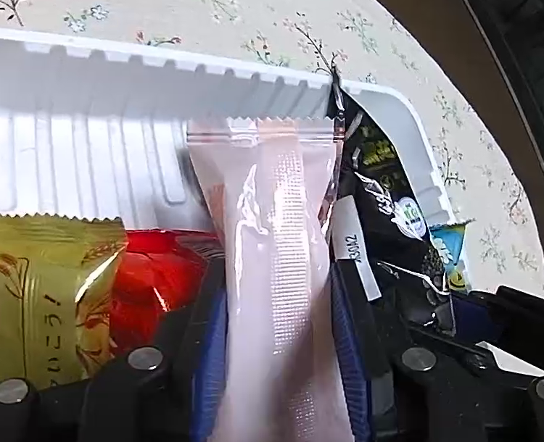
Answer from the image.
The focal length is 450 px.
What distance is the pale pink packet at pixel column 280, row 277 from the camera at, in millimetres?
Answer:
roughly 110 mm
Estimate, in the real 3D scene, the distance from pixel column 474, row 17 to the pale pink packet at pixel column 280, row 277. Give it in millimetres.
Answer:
roughly 2633 mm
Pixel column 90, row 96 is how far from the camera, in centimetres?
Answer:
roughly 15.5 cm
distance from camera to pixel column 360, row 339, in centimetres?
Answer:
roughly 8.9 cm
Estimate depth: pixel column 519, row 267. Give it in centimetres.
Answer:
roughly 34.4 cm
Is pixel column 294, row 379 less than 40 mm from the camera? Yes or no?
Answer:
no
